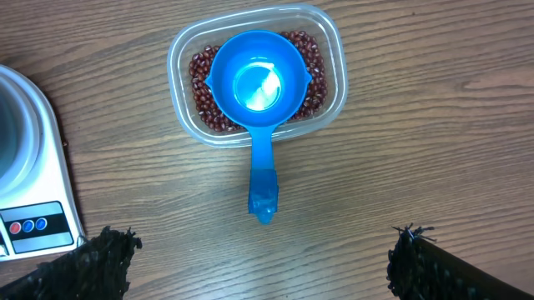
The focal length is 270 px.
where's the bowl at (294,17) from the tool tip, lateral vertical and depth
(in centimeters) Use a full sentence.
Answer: The end effector reaches the bowl at (294,17) with its fingertips after moving 2.5 cm to the right, 7.8 cm up and 19.8 cm forward.
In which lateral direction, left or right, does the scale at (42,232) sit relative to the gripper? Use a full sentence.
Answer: In the photo, the scale is found to the left of the gripper.
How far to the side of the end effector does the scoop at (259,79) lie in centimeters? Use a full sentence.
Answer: Laterally, the scoop at (259,79) lies away from the gripper tips by 0.7 cm to the left.
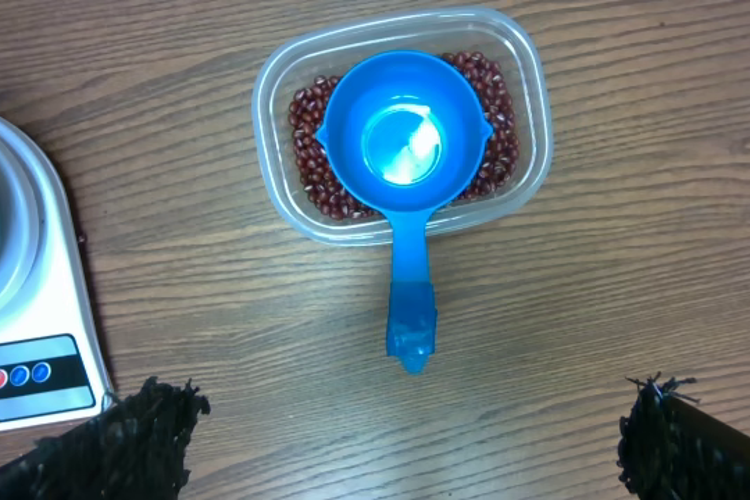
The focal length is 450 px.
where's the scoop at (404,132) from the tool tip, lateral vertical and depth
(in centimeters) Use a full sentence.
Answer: The end effector reaches the scoop at (404,132) with its fingertips after moving 0.7 cm to the left, 2.1 cm up and 20.8 cm forward.
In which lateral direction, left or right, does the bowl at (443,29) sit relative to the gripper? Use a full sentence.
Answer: In the photo, the bowl at (443,29) is found to the right of the gripper.
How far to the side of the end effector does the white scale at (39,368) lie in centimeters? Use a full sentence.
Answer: Laterally, the white scale lies away from the gripper tips by 25.1 cm to the left.
